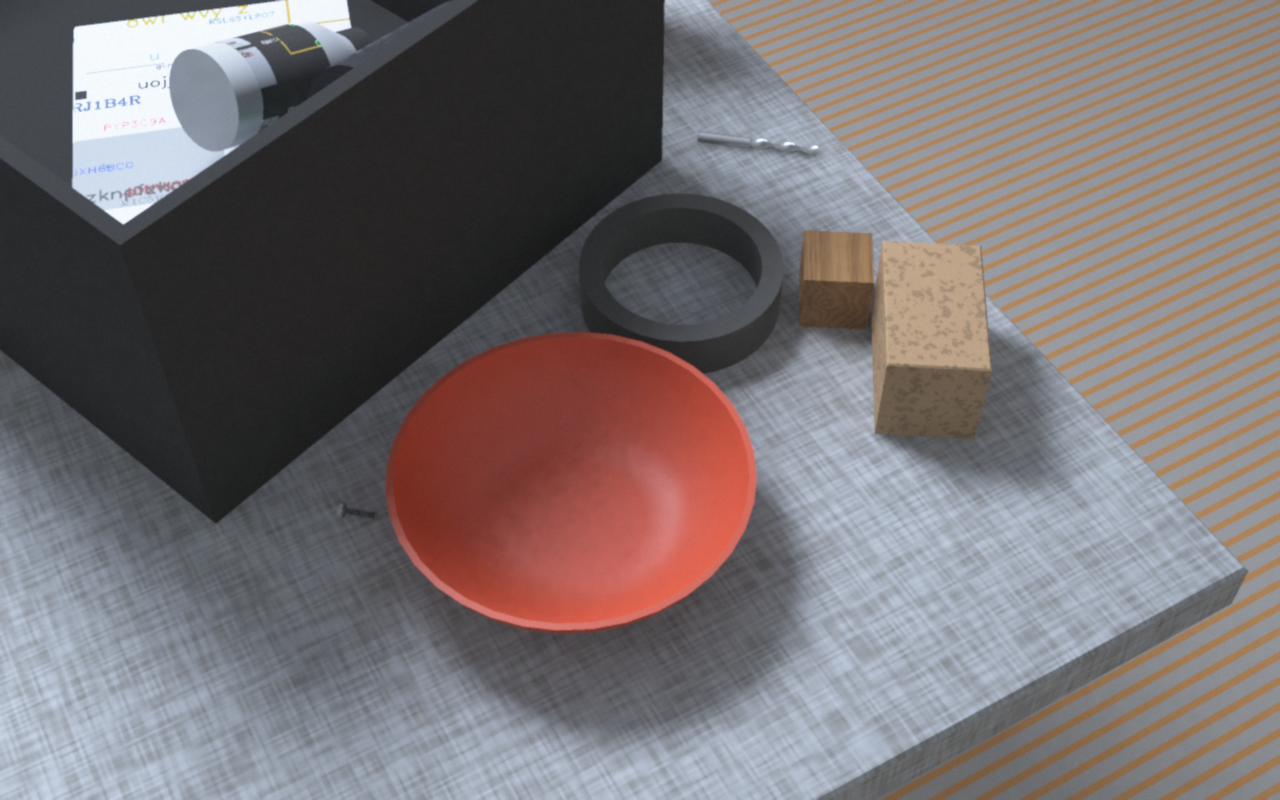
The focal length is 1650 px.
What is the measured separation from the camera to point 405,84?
0.66 m

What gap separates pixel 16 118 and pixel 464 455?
0.34m

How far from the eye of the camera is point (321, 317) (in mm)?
692

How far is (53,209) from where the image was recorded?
0.60 metres

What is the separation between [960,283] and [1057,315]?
3.108 feet

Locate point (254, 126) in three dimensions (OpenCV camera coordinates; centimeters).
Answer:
(-18.1, -12.8, 77.3)

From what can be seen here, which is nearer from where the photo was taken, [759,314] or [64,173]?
[759,314]

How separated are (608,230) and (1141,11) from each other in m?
1.36

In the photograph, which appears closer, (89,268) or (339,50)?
(89,268)

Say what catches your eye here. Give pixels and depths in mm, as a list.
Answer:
- box (929,340): 711 mm
- bottle (253,79): 765 mm

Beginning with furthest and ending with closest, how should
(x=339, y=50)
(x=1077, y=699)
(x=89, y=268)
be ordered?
1. (x=1077, y=699)
2. (x=339, y=50)
3. (x=89, y=268)

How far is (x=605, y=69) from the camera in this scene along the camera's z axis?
2.515 ft

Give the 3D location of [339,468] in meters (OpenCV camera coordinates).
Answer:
(-0.133, 0.030, 0.728)

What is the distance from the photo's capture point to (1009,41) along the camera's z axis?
1910 mm

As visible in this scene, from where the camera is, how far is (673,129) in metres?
0.87

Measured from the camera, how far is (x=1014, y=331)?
0.78m

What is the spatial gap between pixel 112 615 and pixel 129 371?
0.10 meters

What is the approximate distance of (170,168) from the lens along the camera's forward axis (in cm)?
81.3
